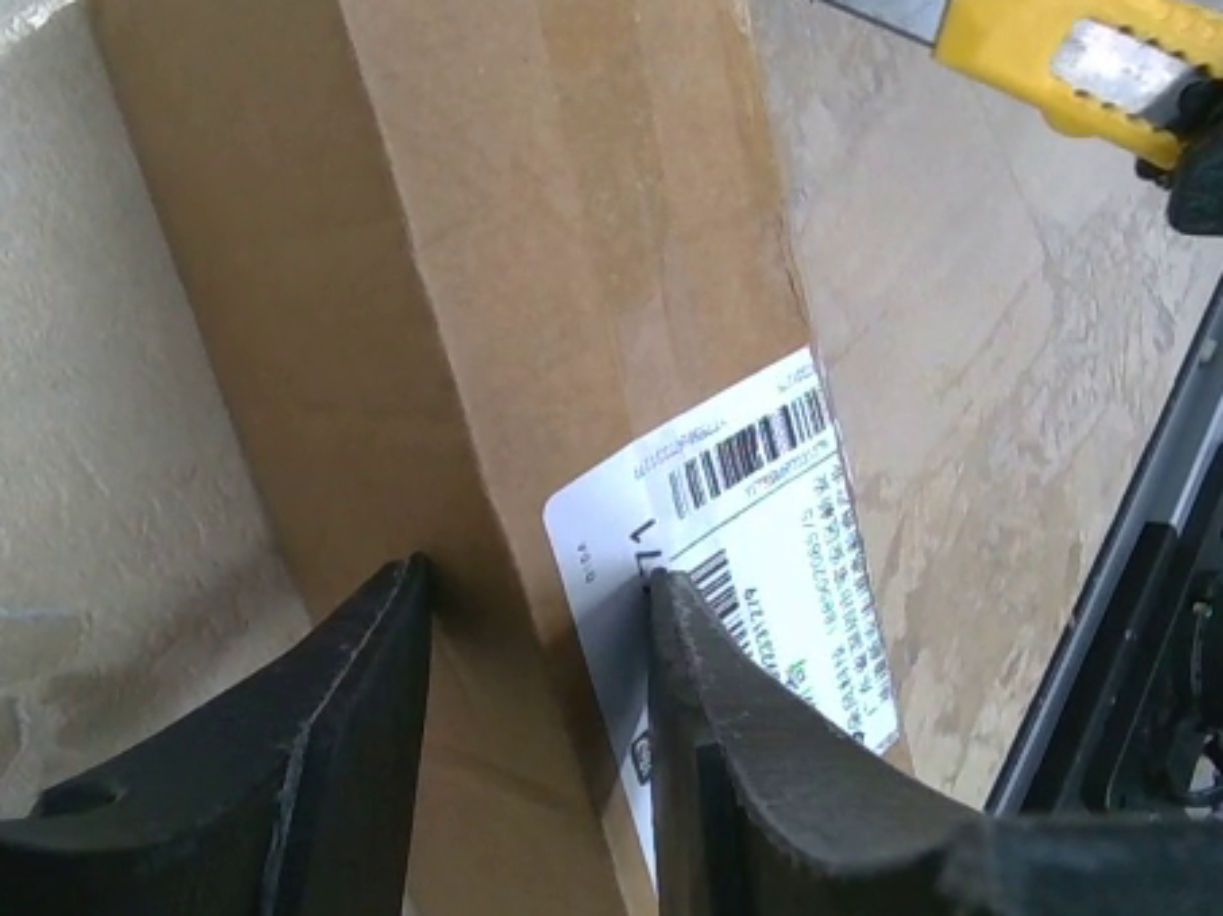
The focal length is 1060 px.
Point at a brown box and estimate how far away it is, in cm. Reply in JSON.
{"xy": [427, 49], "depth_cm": 11.9}
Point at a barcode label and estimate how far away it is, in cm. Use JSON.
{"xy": [770, 436], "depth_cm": 16.2}
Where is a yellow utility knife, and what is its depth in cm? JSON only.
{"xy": [1035, 17], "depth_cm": 16.0}
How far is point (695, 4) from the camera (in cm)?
14.7
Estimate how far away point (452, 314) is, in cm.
12.3
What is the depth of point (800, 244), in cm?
28.0
